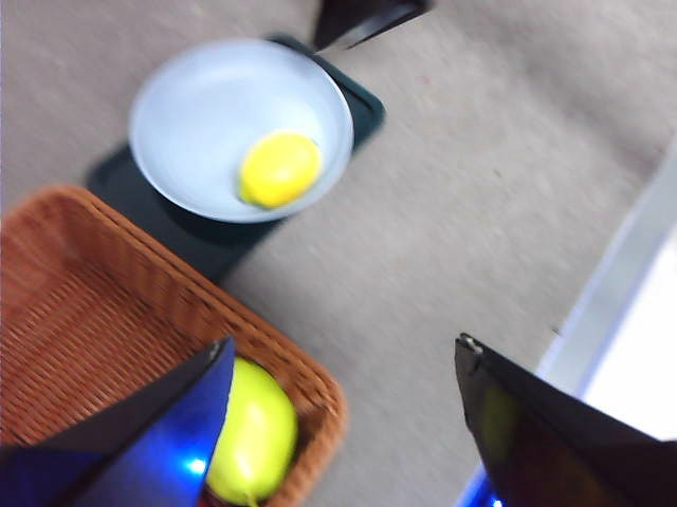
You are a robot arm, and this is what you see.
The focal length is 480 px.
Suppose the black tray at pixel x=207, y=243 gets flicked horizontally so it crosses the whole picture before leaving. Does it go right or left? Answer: Right
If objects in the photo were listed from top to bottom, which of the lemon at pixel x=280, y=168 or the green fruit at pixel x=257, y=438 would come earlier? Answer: The lemon
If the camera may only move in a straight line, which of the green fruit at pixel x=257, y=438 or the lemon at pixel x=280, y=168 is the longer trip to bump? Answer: The lemon
